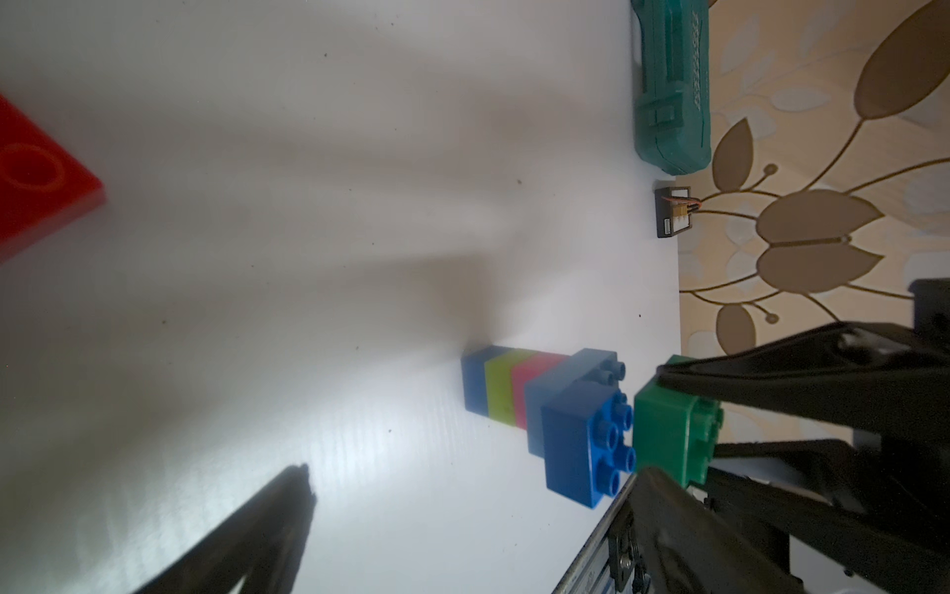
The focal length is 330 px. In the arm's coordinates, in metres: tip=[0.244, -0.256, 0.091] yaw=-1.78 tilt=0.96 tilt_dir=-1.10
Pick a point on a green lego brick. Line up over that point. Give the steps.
Green lego brick: at (499, 366)
Spot straight below the gripper: (344, 426)
Offset right in the picture ≈ 0.070 m
Offset up in the picture ≈ 0.021 m
Picture right, in the arm's axes = (cos(yaw), sin(yaw)) = (cos(-1.78), sin(-1.78)) = (-0.208, -0.978)
Picture up, in the arm's axes = (-sin(yaw), cos(yaw)) = (0.978, -0.208)
Move = offset right · picture right + offset up · picture up = 0.070 · (-0.208, -0.978) + 0.021 · (0.978, -0.208) = (0.006, -0.073) m
Goal = tip + move = (0.244, -0.256) + (0.006, -0.073) = (0.250, -0.329) m
Distance to move = √(0.006² + (-0.073)²) = 0.073 m
Already lined up (within 0.02 m)? 0.073 ≥ 0.02, so no
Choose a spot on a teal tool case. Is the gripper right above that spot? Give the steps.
Teal tool case: at (671, 108)
Spot straight below the gripper: (344, 426)
Offset right in the picture ≈ 0.357 m
Offset up in the picture ≈ 0.273 m
Picture right, in the arm's axes = (cos(yaw), sin(yaw)) = (cos(-1.78), sin(-1.78)) = (-0.208, -0.978)
Picture up, in the arm's axes = (-sin(yaw), cos(yaw)) = (0.978, -0.208)
Move = offset right · picture right + offset up · picture up = 0.357 · (-0.208, -0.978) + 0.273 · (0.978, -0.208) = (0.193, -0.406) m
Goal = tip + move = (0.244, -0.256) + (0.193, -0.406) = (0.437, -0.662) m
Distance to move = √(0.193² + (-0.406)²) = 0.450 m
Lined up (within 0.02 m)? 0.450 ≥ 0.02, so no
